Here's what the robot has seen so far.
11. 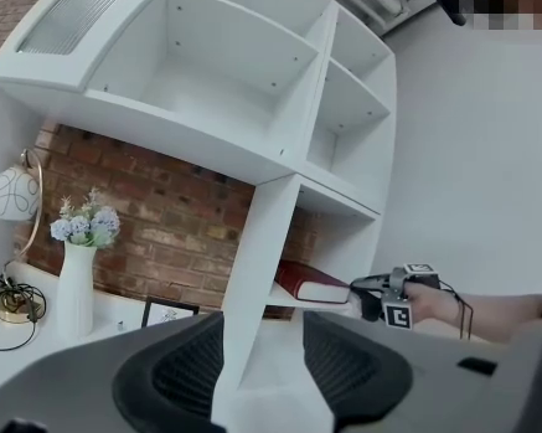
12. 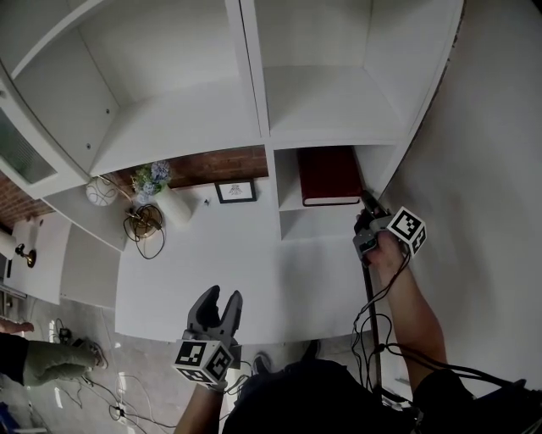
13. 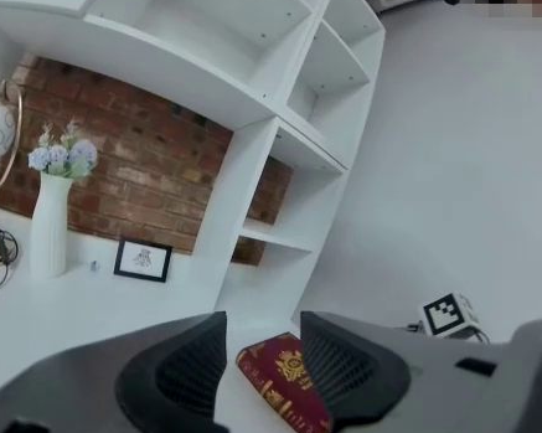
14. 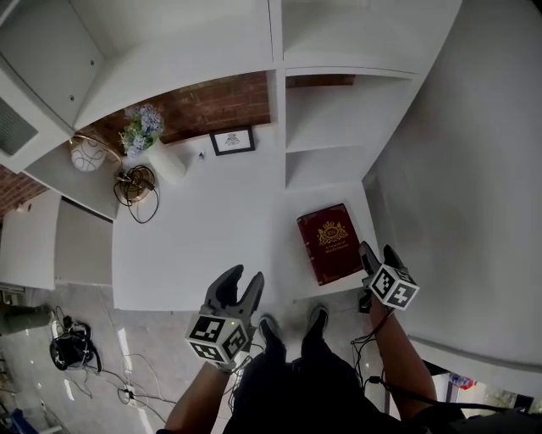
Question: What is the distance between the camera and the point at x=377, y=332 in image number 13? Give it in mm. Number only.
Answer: 63

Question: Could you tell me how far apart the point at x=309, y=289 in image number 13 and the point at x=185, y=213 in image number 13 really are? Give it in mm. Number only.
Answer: 703

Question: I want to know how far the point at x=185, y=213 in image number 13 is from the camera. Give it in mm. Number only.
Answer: 610

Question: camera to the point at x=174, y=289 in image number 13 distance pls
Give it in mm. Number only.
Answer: 502

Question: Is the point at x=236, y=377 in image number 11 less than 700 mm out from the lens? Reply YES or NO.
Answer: YES

